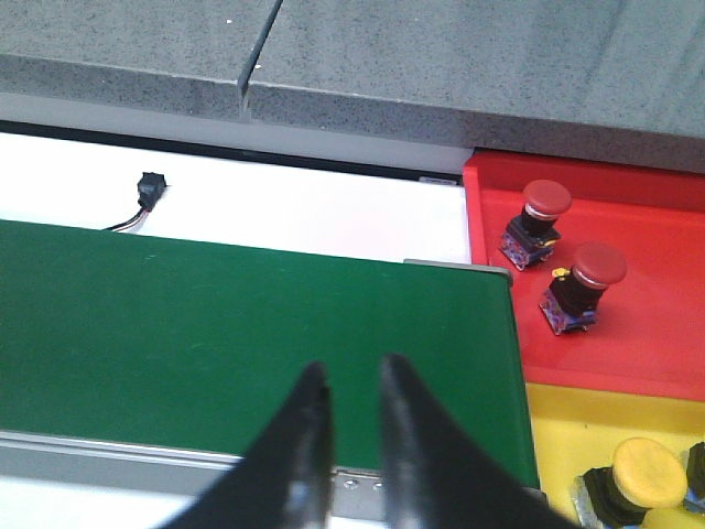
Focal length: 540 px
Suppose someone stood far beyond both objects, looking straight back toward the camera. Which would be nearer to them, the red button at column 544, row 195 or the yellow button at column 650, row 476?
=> The red button
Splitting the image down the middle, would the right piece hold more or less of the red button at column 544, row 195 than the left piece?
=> More
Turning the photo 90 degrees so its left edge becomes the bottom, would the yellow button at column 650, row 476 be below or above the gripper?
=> Above
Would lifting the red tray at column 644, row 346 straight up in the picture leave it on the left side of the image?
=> No
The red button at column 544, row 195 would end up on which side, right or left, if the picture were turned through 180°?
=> Left
